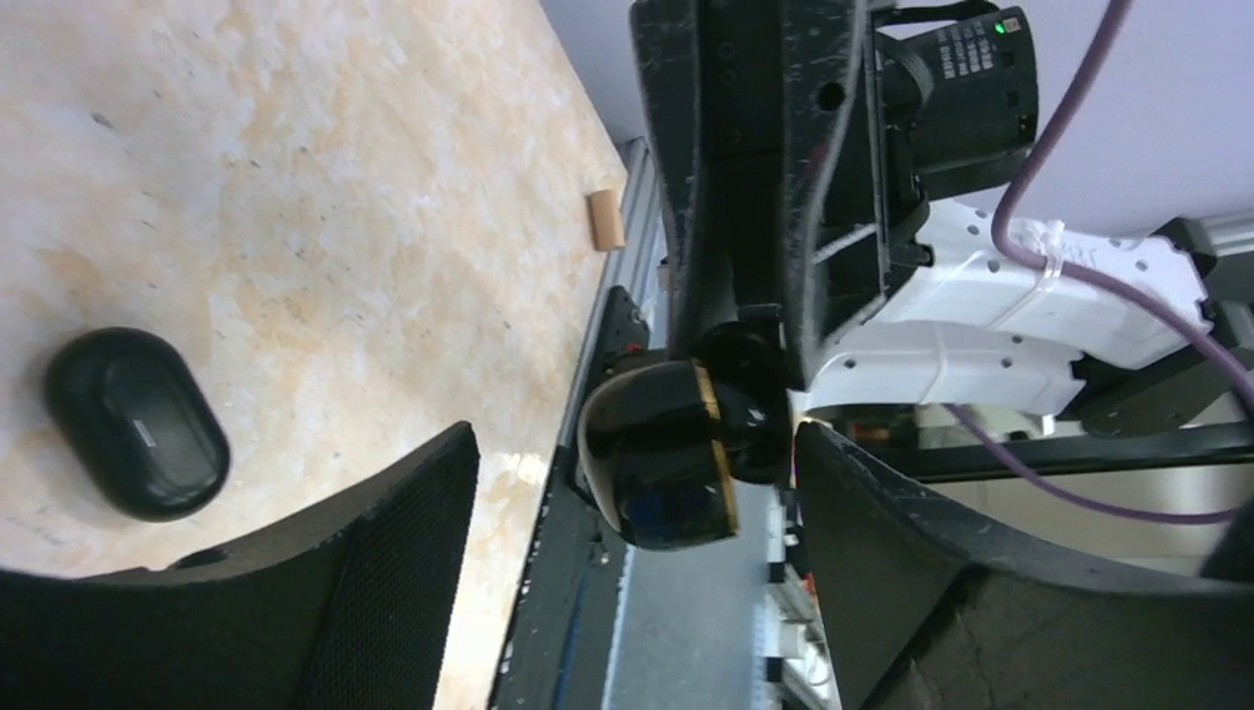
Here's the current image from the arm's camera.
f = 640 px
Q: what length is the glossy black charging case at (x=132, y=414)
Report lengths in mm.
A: 65
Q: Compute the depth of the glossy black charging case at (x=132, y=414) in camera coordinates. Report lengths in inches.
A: 7.8
